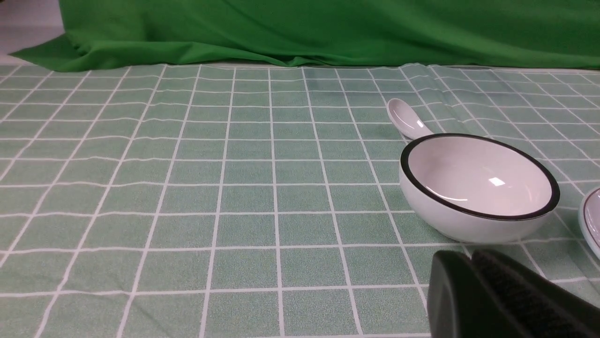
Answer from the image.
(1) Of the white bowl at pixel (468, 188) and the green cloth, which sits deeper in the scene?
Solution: The green cloth.
